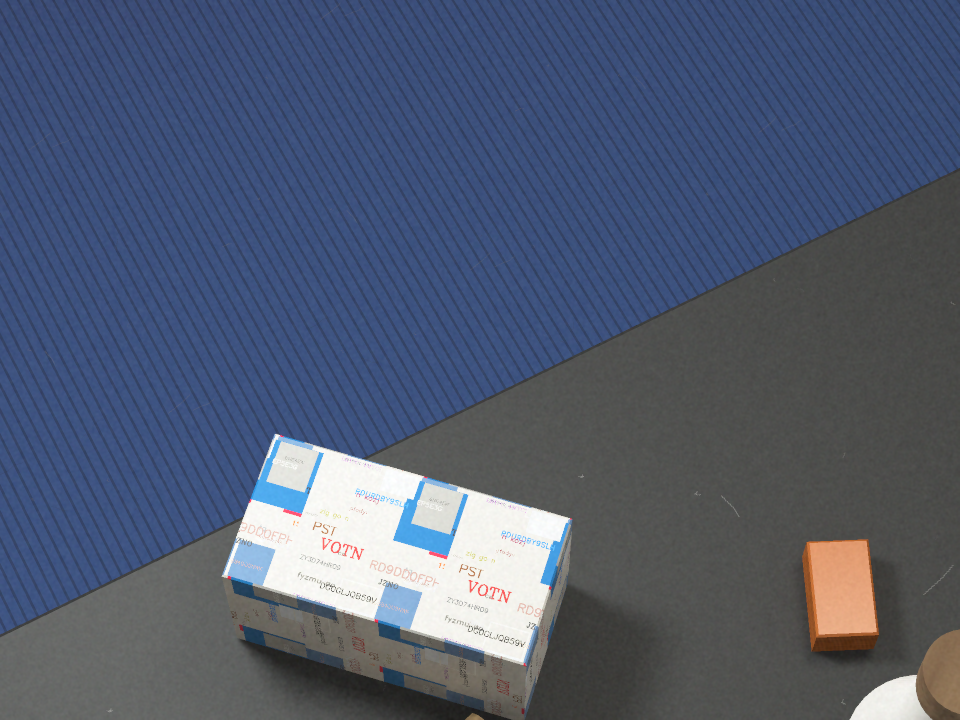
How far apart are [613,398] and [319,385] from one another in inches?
34.65

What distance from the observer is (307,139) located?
2140 mm

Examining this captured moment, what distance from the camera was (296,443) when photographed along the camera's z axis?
3.596 feet

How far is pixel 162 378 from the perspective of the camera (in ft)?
6.731

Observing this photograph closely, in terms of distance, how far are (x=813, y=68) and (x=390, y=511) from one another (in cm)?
116.4

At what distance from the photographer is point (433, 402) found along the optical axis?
6.702 ft

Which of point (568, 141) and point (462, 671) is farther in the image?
point (568, 141)

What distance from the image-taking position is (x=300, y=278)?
208.8 centimetres

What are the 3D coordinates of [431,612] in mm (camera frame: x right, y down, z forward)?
(-19, 100, 1065)

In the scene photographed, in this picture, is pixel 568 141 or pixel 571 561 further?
pixel 568 141

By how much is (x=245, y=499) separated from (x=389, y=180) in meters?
0.290

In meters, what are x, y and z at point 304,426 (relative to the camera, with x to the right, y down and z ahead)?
(-0.133, 0.050, 2.035)

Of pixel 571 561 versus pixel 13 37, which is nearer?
pixel 571 561

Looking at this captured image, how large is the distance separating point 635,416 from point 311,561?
0.183 m

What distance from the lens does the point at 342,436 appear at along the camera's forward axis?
6.663ft

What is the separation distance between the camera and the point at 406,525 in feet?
3.546

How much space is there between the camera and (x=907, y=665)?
113.5 cm
